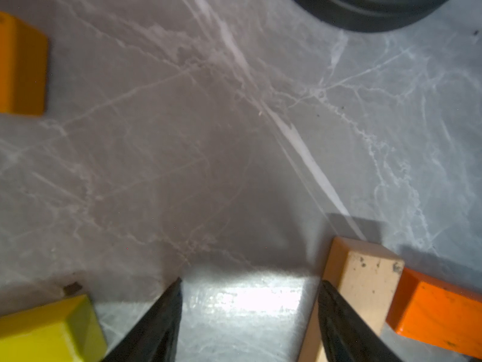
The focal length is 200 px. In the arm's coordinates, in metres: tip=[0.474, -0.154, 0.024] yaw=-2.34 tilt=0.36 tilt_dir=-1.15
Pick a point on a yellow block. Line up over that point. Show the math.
Yellow block: at (54, 332)
Where the gripper would land: (250, 284)
Gap right in the image ≈ -0.079 m
Gap up in the image ≈ -0.004 m
Image right, in the arm's axes = (cos(yaw), sin(yaw)) = (cos(-2.34), sin(-2.34)) = (-0.696, -0.718)
Image up, in the arm's axes = (-sin(yaw), cos(yaw)) = (0.718, -0.696)
Move = gap right × image right + gap up × image up = -0.079 × (-0.696, -0.718) + (-0.004) × (0.718, -0.696) = (0.052, 0.060) m
New position = tip + move = (0.474, -0.154) + (0.052, 0.060) = (0.526, -0.094) m
Distance to move = √(0.052² + 0.060²) = 0.079 m
Lined up to begin with (within 0.02 m)? 0.079 ≥ 0.02, so no
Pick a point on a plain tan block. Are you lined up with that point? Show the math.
Plain tan block: at (364, 268)
Where the gripper would land: (250, 284)
Gap right in the image ≈ 0.051 m
Gap up in the image ≈ 0.012 m
Image right, in the arm's axes = (cos(yaw), sin(yaw)) = (cos(-2.34), sin(-2.34)) = (-0.696, -0.718)
Image up, in the arm's axes = (-sin(yaw), cos(yaw)) = (0.718, -0.696)
Move = gap right × image right + gap up × image up = 0.051 × (-0.696, -0.718) + 0.012 × (0.718, -0.696) = (-0.027, -0.045) m
New position = tip + move = (0.474, -0.154) + (-0.027, -0.045) = (0.447, -0.199) m
Distance to move = √((-0.027)² + (-0.045)²) = 0.052 m
Lined up (within 0.02 m)? 0.052 ≥ 0.02, so no
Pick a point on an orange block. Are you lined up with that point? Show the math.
Orange block: at (440, 314)
Where the gripper would land: (250, 284)
Gap right in the image ≈ 0.093 m
Gap up in the image ≈ -0.014 m
Image right, in the arm's axes = (cos(yaw), sin(yaw)) = (cos(-2.34), sin(-2.34)) = (-0.696, -0.718)
Image up, in the arm's axes = (-sin(yaw), cos(yaw)) = (0.718, -0.696)
Move = gap right × image right + gap up × image up = 0.093 × (-0.696, -0.718) + (-0.014) × (0.718, -0.696) = (-0.075, -0.057) m
New position = tip + move = (0.474, -0.154) + (-0.075, -0.057) = (0.399, -0.211) m
Distance to move = √((-0.075)² + (-0.057)²) = 0.094 m
Lined up (within 0.02 m)? 0.094 ≥ 0.02, so no
